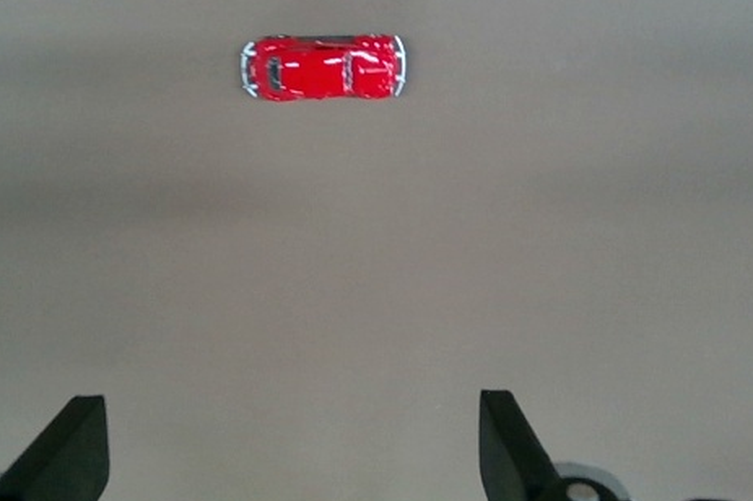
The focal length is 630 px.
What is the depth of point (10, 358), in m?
0.54
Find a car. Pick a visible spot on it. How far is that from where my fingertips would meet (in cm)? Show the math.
Where the fingertips would meet: at (297, 404), depth ~ 16.4 cm
Car: at (287, 69), depth ~ 44.0 cm
Forward = object depth - fingertip depth = 44.0 - 16.4 = 27.6 cm
Right of the fingertips ~ -2.4 cm
Down from the fingertips ~ -13.0 cm
Distance = sqrt(forward**2 + right**2 + down**2) = sqrt(27.6**2 + (-2.4)**2 + (-13.0)**2) = 30.6 cm
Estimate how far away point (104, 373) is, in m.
0.54
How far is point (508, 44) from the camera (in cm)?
46.8
